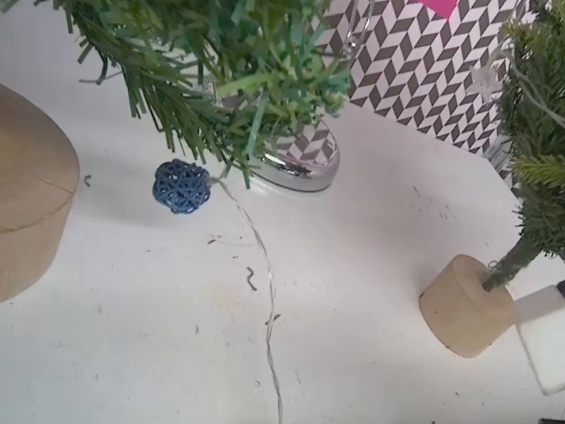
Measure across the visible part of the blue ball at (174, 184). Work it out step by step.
True size: about 3.2 cm
Edge pixels: (155, 178), (209, 196)
Size in pixels = sqrt((209 - 155)^2 + (196 - 178)^2) = 57 px
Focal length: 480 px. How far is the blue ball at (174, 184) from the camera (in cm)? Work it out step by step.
Distance = focal length * true size / size in pixels = 480 * 3.2 / 57 = 26.9 cm
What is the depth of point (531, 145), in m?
0.311
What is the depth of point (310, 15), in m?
0.136
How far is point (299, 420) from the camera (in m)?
0.296
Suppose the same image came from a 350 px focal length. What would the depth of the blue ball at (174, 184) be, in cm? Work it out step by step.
Distance = focal length * true size / size in pixels = 350 * 3.2 / 57 = 19.6 cm
